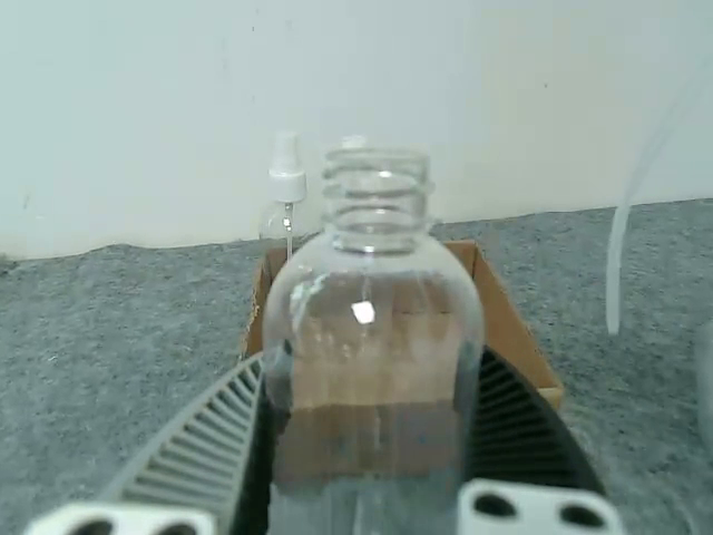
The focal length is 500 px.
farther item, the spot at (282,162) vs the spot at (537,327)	the spot at (537,327)
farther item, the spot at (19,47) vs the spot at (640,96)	the spot at (640,96)
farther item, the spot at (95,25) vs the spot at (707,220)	the spot at (707,220)
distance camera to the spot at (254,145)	21.7 in
